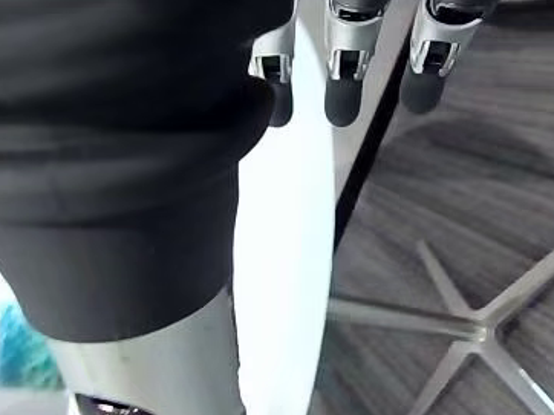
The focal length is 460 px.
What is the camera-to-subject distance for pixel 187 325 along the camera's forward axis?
0.071 metres

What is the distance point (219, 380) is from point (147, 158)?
43 mm

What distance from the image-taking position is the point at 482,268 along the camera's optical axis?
796 mm

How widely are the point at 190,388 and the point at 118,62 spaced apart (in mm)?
52

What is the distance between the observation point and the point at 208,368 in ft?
0.251

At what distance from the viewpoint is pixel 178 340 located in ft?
0.233

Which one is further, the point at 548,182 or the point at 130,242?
the point at 548,182

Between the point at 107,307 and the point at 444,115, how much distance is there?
102.6 centimetres

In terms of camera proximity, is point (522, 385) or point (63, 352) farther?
point (522, 385)

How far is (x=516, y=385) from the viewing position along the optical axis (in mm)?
635

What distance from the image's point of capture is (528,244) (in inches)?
28.99

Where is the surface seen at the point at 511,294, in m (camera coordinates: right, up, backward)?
(0.358, -0.133, -0.695)

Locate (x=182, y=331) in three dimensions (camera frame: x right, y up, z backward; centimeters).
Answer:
(-1.4, -1.9, -7.1)

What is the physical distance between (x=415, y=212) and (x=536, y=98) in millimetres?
316

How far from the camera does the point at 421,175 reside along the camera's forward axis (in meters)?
1.002

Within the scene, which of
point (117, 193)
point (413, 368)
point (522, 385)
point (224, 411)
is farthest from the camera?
point (413, 368)

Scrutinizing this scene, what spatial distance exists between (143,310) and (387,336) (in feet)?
3.111

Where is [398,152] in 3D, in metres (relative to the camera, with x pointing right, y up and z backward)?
(0.291, 0.132, -1.092)

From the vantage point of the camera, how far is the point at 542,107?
2.574ft

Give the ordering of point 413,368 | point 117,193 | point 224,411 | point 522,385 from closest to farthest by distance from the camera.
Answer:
point 117,193, point 224,411, point 522,385, point 413,368

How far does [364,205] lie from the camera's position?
3.777 ft

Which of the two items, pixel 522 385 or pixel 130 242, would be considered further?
pixel 522 385

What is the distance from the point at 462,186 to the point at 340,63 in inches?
31.21
